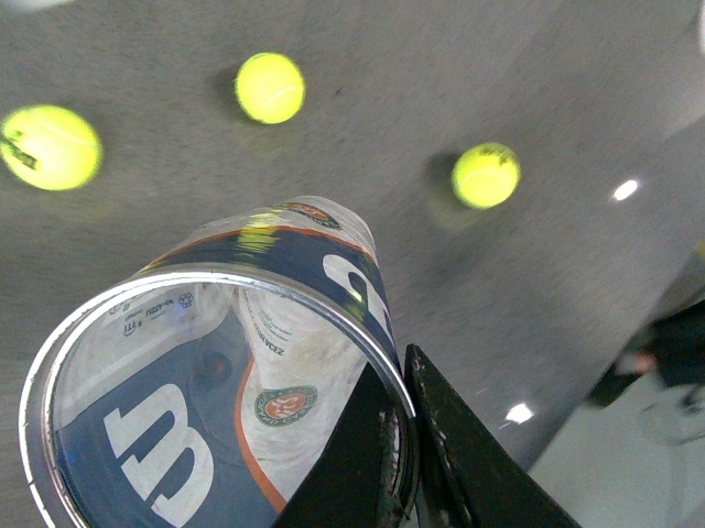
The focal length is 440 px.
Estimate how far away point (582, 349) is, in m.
0.487
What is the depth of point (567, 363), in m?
0.475
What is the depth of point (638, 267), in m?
0.546
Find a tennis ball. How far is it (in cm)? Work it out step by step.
Position in the image: (50, 147)
Edges: (51, 106), (51, 189)
Size in pixels = 189 - 106 = 83 px
Physical size ~ 6.6 cm
Distance = focal length * physical size / size in pixels = 440 * 6.6 / 83 = 35.0 cm
